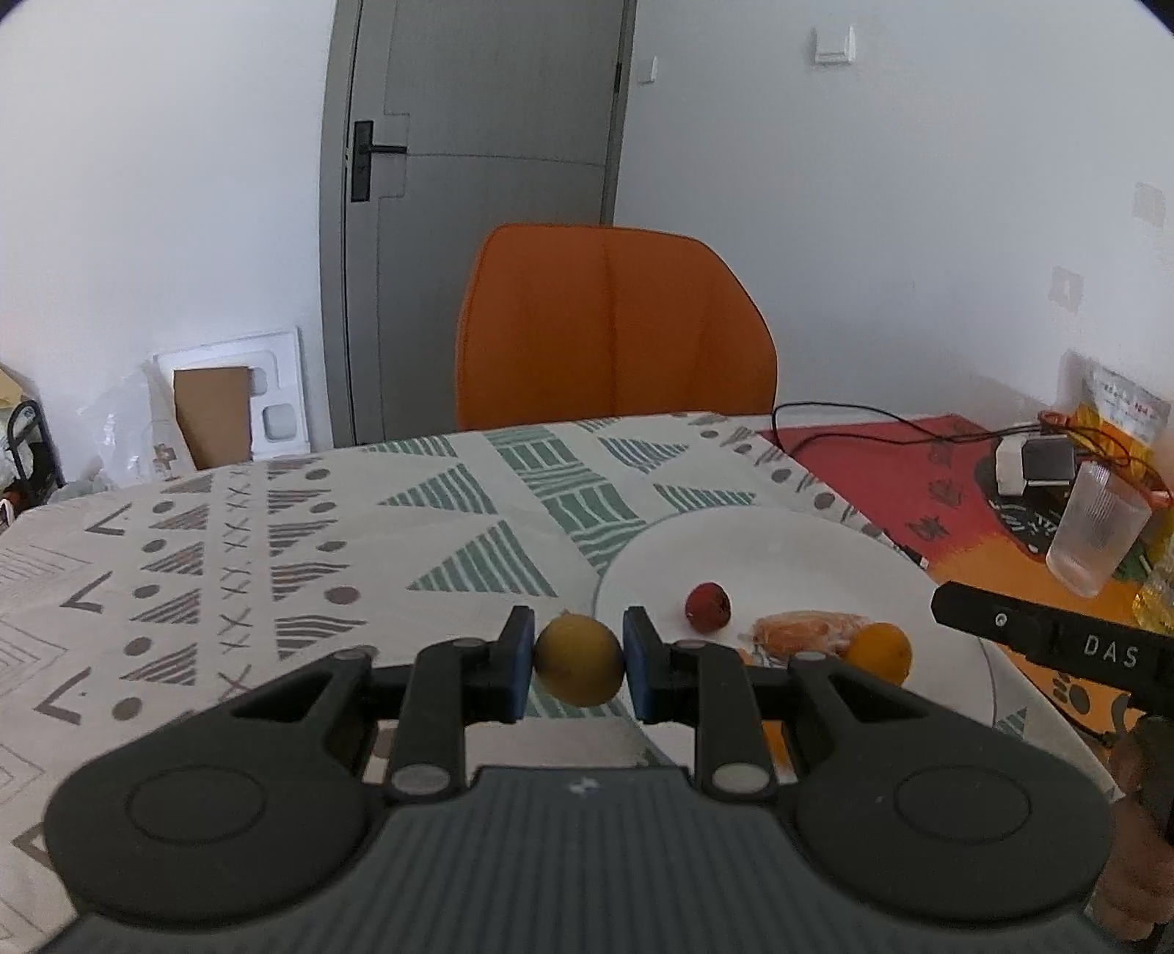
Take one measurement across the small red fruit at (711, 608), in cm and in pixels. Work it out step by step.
Physical span: about 2.4 cm
Edges: (684, 608), (731, 608)
Span in pixels = 731 - 684 = 47 px
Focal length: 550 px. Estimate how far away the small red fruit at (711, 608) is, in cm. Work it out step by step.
Distance = focal length * physical span / span in pixels = 550 * 2.4 / 47 = 28.1 cm
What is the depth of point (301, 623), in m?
0.240
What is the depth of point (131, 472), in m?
1.060
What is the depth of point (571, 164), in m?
1.414
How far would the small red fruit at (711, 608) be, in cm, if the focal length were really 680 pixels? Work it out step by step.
Distance = focal length * physical span / span in pixels = 680 * 2.4 / 47 = 34.7 cm
